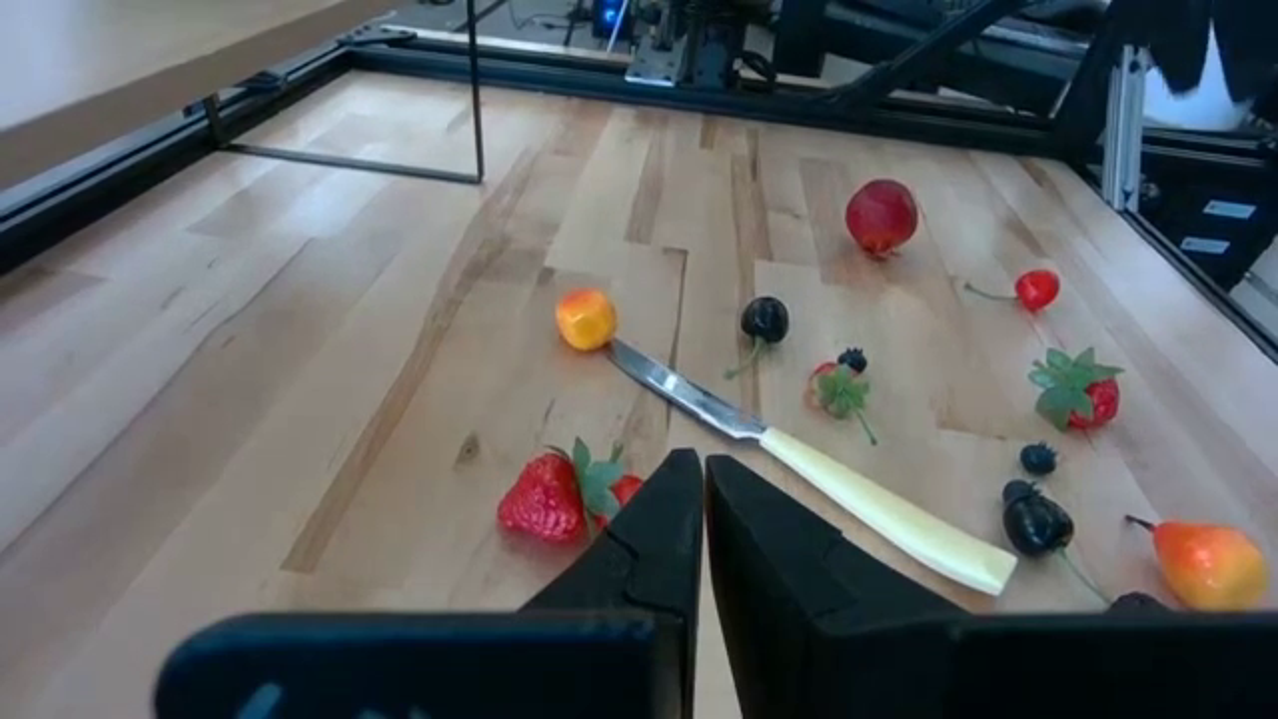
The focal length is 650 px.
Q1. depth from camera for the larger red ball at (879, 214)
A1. 428 millimeters

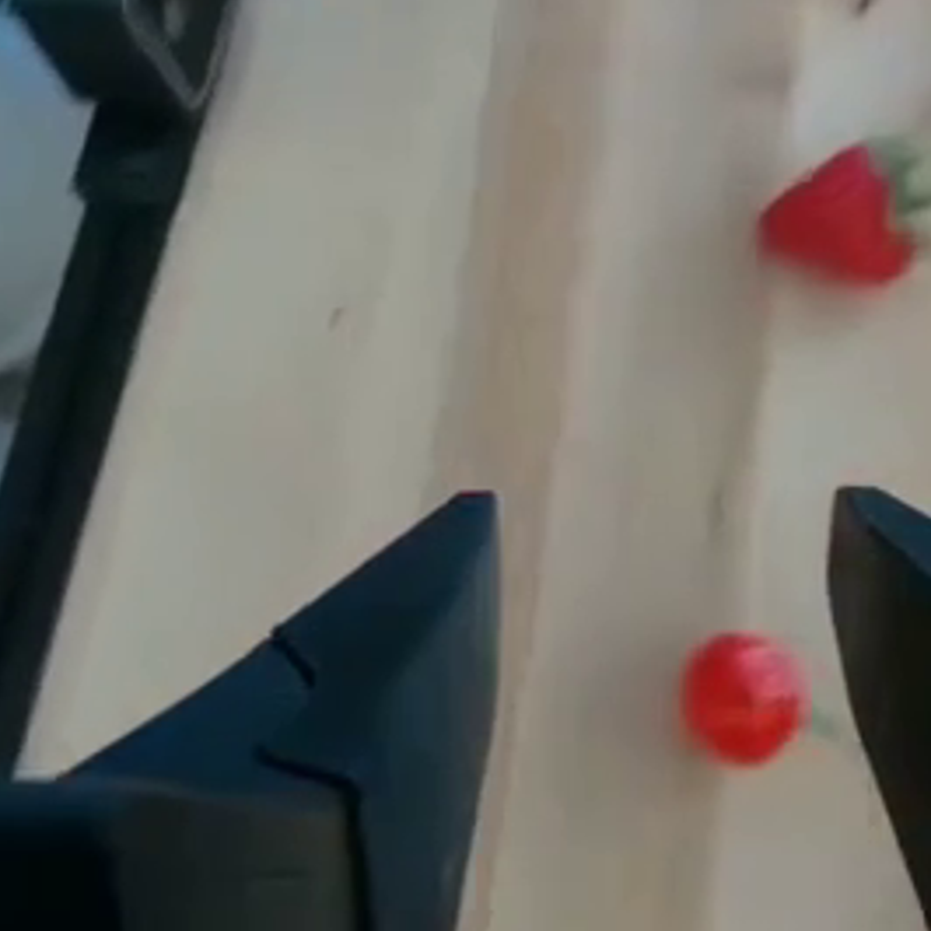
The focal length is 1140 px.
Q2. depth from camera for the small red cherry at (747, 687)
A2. 218 millimeters

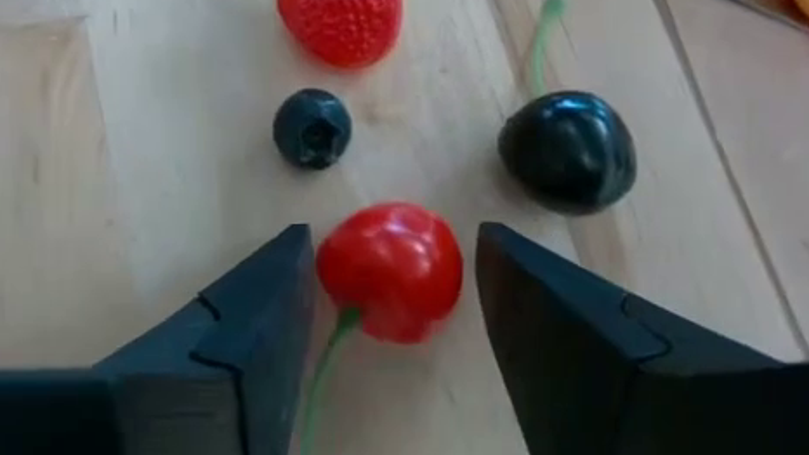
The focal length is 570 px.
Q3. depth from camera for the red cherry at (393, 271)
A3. 96 millimeters

